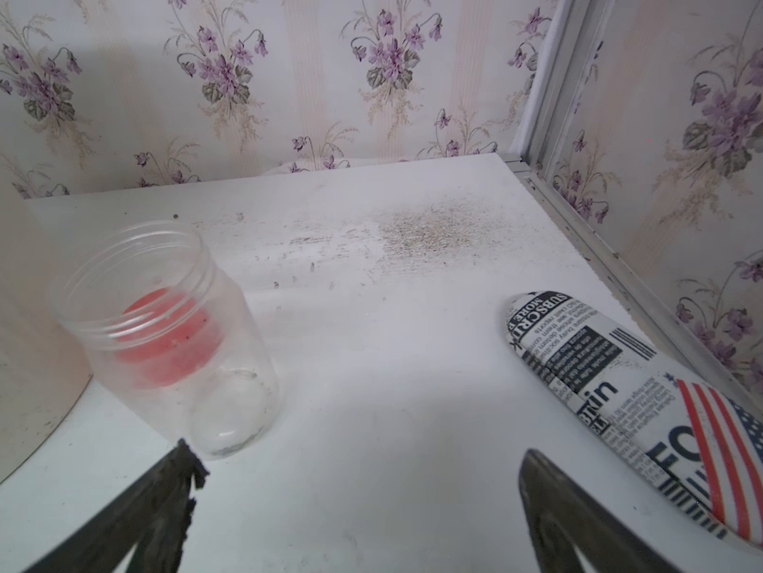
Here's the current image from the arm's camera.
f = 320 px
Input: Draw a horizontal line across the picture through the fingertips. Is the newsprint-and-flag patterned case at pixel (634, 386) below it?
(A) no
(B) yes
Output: A
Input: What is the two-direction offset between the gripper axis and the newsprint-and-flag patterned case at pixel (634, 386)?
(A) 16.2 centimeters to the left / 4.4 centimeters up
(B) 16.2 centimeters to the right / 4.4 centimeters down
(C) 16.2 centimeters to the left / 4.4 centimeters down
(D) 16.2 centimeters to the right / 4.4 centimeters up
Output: B
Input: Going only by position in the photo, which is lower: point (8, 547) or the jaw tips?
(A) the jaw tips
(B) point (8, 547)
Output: B
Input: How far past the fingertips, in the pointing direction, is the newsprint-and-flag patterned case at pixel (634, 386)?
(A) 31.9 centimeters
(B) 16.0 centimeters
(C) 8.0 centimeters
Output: C
